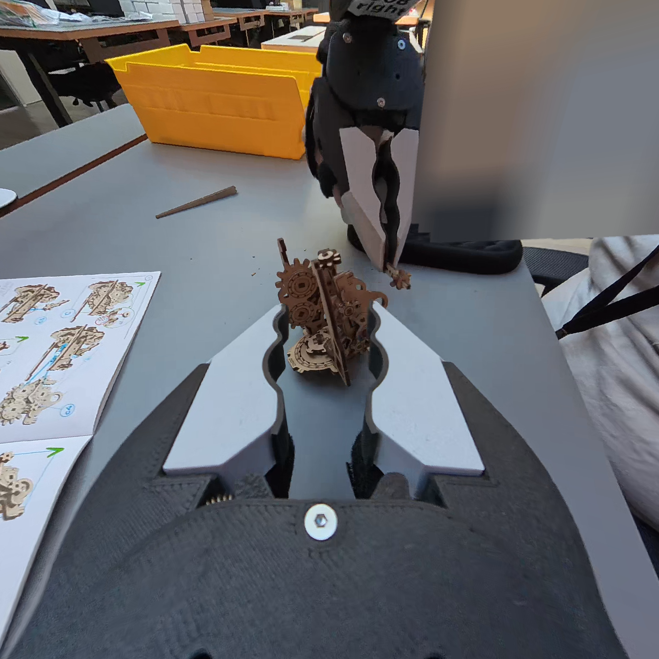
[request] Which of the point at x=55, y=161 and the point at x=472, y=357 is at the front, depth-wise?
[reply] the point at x=472, y=357
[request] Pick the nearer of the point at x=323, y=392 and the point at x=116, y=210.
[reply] the point at x=323, y=392
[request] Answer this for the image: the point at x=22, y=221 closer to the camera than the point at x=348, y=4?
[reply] no
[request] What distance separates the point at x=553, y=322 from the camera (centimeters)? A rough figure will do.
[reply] roughly 32 centimetres
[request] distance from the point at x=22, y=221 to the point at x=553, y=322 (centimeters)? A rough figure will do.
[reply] roughly 61 centimetres
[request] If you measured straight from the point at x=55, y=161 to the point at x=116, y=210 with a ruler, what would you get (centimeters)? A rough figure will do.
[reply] roughly 21 centimetres
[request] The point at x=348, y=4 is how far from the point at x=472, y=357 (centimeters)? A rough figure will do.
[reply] roughly 24 centimetres
